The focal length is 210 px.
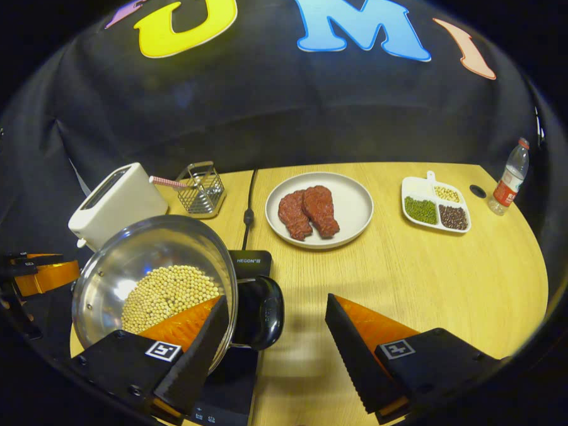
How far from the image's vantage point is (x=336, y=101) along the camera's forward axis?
43.2cm

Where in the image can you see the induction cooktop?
[234, 387]

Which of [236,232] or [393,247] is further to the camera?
[236,232]

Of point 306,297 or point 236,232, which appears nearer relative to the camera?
point 306,297

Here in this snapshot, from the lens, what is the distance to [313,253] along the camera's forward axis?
332mm

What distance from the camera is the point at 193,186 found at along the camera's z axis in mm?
382

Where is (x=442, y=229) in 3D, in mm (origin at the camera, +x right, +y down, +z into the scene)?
(314, 36, 309)

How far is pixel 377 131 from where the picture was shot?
0.476 m

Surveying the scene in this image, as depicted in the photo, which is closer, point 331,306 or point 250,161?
point 331,306

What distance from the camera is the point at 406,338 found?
6.6cm

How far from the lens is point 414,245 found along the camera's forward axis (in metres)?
0.301

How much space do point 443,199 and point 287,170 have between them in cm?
41.4

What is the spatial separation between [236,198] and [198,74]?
39.7cm

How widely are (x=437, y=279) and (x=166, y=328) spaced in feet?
1.171

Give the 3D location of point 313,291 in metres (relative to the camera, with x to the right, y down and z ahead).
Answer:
(0.045, 0.132, 0.277)

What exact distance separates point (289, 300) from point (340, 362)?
130 mm

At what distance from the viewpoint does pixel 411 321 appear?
0.204 metres

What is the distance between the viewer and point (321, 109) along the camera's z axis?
0.453 m
